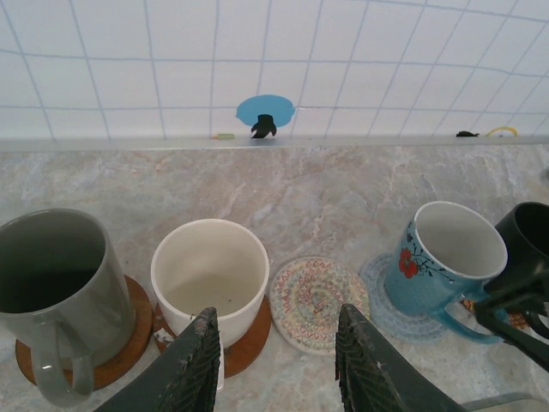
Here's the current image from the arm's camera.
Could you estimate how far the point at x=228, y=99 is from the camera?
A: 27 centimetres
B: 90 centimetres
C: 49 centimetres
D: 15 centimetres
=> C: 49 centimetres
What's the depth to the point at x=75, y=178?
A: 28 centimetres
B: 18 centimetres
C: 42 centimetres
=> C: 42 centimetres
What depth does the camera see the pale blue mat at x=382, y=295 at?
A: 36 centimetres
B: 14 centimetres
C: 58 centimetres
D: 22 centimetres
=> A: 36 centimetres
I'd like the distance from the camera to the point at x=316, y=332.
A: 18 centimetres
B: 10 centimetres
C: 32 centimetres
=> C: 32 centimetres
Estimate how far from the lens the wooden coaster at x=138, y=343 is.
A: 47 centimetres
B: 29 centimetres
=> B: 29 centimetres
